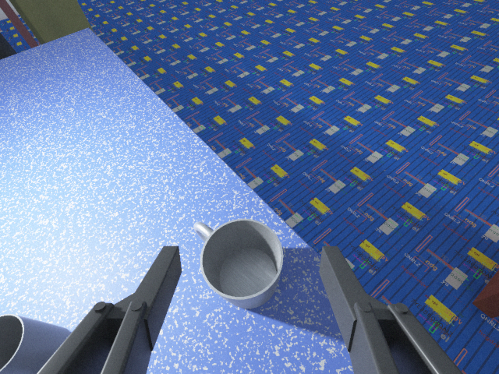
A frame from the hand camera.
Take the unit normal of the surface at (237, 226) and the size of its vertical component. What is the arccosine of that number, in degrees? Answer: Roughly 86 degrees
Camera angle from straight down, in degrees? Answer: Roughly 37 degrees
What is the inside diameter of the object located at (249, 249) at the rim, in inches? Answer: Roughly 2.8 in
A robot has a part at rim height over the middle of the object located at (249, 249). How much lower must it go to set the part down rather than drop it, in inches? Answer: Roughly 2.2 in
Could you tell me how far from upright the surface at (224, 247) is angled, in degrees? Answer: Roughly 5 degrees
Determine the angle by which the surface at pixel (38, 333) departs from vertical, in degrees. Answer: Roughly 1 degree
